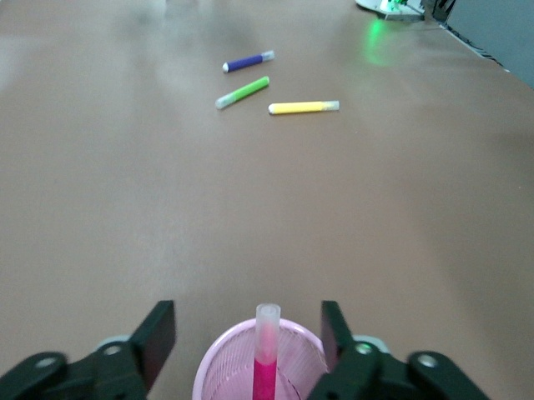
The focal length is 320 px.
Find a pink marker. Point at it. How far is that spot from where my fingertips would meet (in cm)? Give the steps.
Where the fingertips would meet: pixel (249, 325), depth: about 16.4 cm
Pink marker: pixel (268, 312), depth: about 20.7 cm
Forward = object depth - fingertip depth = 20.7 - 16.4 = 4.3 cm
Right of the fingertips: about 1.0 cm
Down from the fingertips: about 0.8 cm
Straight-line distance = sqrt(forward^2 + right^2 + down^2) = sqrt(4.3^2 + 1.0^2 + 0.8^2) = 4.5 cm
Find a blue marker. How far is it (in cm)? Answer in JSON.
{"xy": [232, 66], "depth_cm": 64.3}
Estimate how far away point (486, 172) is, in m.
0.514
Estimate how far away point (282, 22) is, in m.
0.854
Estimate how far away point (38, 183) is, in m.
0.396
